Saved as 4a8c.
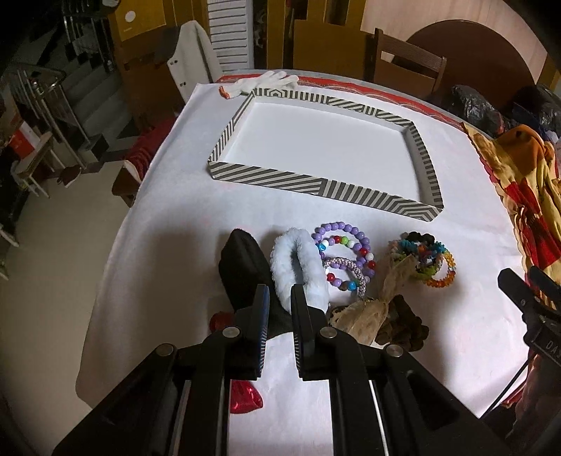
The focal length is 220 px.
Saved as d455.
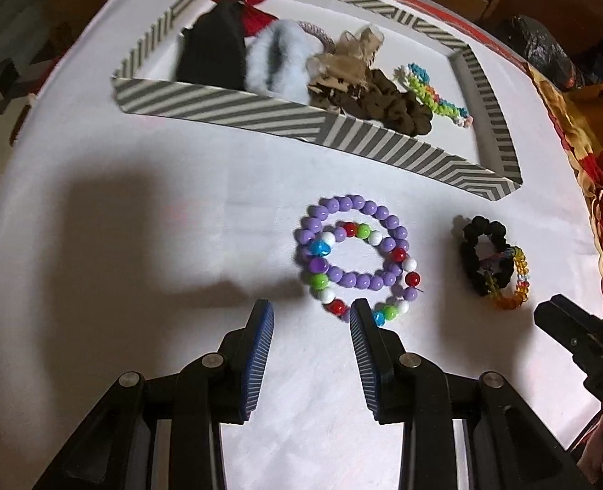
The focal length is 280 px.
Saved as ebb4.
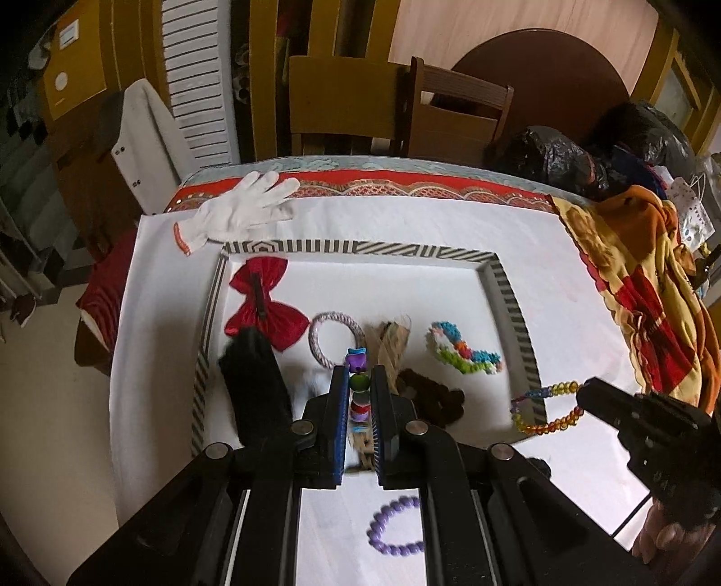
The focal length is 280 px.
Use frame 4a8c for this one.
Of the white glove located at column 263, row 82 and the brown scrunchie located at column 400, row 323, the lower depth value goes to the brown scrunchie.
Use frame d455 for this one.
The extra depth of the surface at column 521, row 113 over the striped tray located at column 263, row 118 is 13.9 cm.
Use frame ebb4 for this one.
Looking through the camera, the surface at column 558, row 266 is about 39.4 cm away.
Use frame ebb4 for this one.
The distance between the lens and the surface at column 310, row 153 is 83.8 cm.
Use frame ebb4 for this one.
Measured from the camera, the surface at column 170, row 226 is 31.7 cm away.
